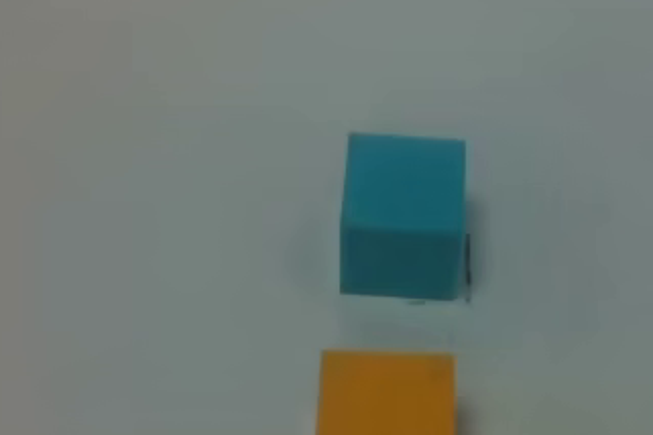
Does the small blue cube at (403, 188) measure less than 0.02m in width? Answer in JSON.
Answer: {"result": false}
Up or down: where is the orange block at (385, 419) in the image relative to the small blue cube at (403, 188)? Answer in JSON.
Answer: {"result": "down"}
